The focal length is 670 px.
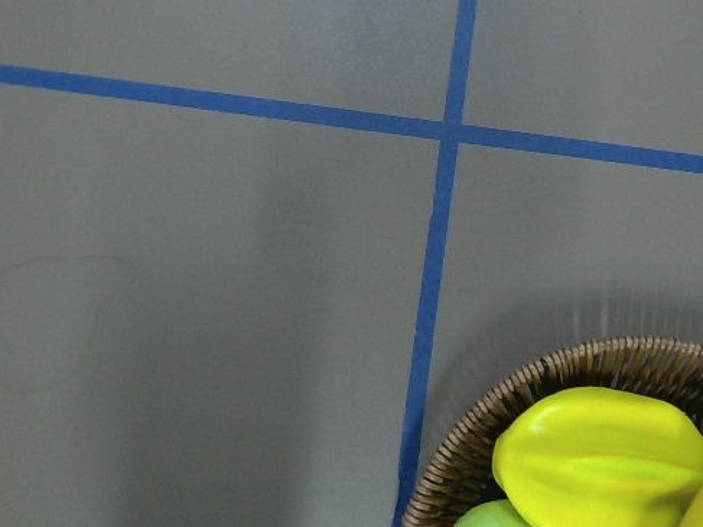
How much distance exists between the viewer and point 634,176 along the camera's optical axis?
35.2 centimetres

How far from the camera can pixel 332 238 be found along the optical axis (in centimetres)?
35.4

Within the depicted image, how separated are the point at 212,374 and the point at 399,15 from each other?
21.7cm

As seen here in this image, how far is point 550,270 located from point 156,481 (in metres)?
0.230

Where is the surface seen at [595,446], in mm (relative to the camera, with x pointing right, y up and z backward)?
(105, -79, -284)

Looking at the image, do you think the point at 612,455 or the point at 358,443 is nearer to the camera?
the point at 612,455

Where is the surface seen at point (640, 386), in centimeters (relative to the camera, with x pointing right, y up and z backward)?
(14.4, -6.1, -32.8)

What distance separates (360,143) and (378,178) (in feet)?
0.070

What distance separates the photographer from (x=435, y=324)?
0.351m

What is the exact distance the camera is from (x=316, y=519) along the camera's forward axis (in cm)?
34.8

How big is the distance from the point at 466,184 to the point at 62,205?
213 millimetres

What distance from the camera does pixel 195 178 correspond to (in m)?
0.357

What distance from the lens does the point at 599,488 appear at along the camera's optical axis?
280 millimetres

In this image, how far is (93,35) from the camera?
361 mm

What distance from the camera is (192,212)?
14.02 inches

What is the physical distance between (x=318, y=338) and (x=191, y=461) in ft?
0.291

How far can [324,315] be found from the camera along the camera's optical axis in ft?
1.156

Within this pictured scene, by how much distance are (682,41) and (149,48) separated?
0.293 meters

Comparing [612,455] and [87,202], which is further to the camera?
[87,202]

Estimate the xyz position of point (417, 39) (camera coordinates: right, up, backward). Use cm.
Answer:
(3.6, 12.3, -35.8)

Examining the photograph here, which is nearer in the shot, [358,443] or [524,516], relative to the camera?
[524,516]
